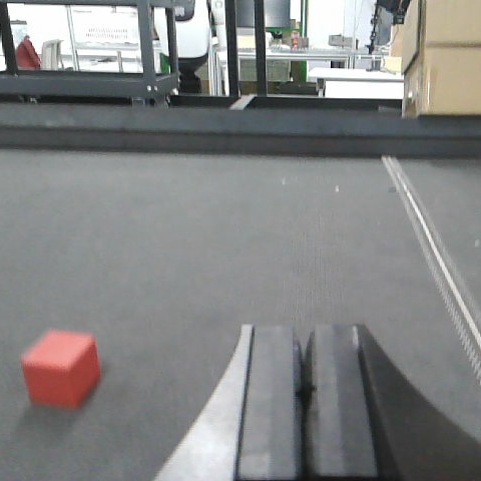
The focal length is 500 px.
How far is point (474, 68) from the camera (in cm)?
88.4
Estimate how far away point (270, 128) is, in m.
0.95
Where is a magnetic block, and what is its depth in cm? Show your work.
Position in the image: (61, 368)
Edge pixels: (60, 331), (60, 406)
Apparent size = 406 - 331 = 75 px
Physical size ≈ 5.2 cm
Distance = focal length × physical size / apparent size = 500 × 5.2 / 75 = 34.7 cm
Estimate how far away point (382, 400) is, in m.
0.09
